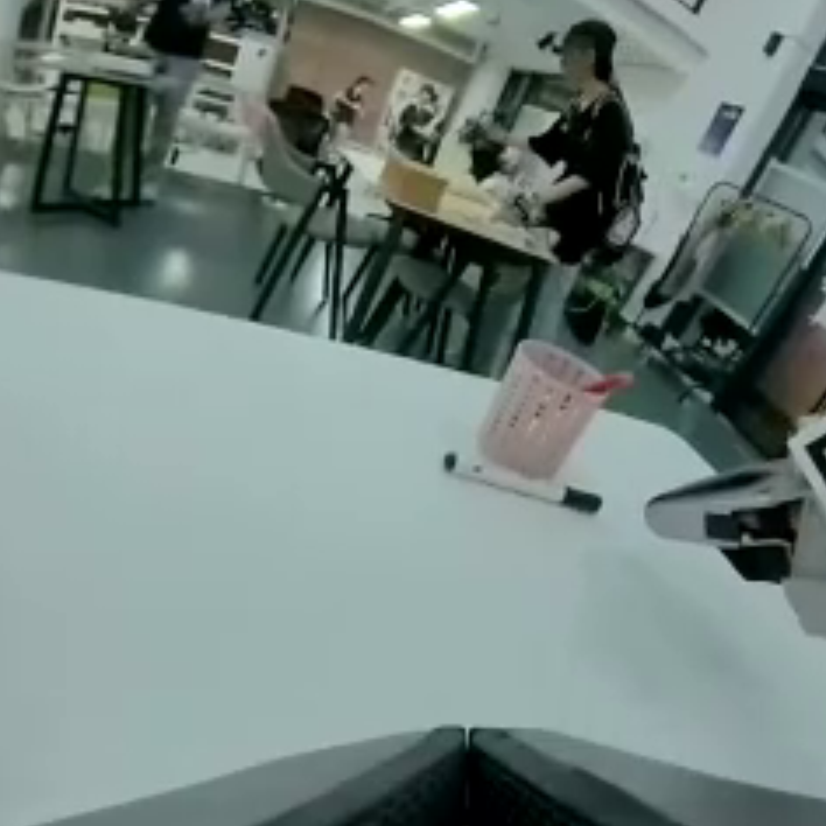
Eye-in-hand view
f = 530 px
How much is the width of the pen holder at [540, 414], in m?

About 0.076 m

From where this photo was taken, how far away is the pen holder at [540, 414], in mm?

About 426 mm

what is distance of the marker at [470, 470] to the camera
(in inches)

About 16.9 in

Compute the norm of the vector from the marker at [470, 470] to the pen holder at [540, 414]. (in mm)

About 73 mm

